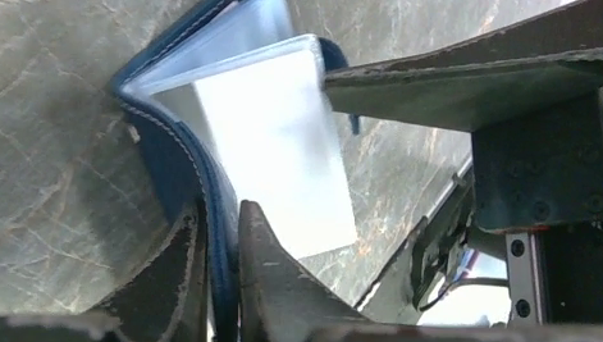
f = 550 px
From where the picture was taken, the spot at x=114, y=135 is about 16.0 cm away.
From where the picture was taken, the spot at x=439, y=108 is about 18.7 cm away.
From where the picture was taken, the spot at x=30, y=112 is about 13.3 cm away.
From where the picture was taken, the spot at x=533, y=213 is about 19.2 cm away.
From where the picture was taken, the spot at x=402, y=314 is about 45.9 cm away.
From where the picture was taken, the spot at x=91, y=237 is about 16.4 cm away.
